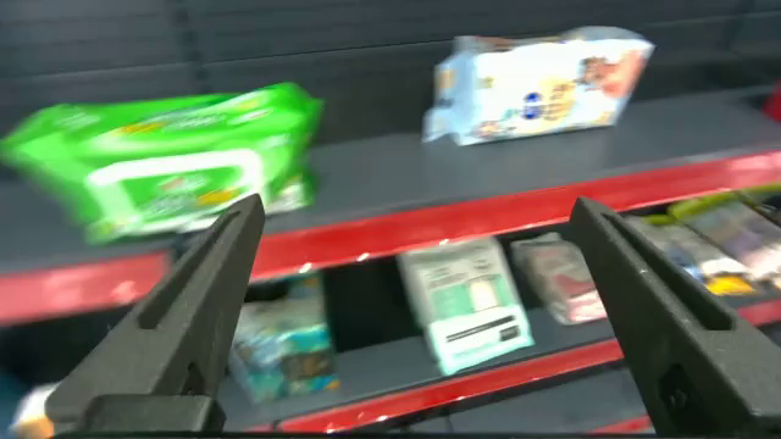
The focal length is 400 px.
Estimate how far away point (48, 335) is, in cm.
69.1
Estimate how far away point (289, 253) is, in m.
0.377
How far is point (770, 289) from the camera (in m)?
0.831
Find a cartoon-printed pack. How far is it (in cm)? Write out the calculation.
Location: (521, 87)
Endpoints: (436, 93), (637, 77)
Apparent size = √((637 - 436)² + (93 - 77)²) = 202 px
True size ≈ 22.3 cm
Distance = focal length × true size / apparent size = 400 × 22.3 / 202 = 44.2 cm
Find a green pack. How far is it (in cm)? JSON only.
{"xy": [148, 164], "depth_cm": 30.2}
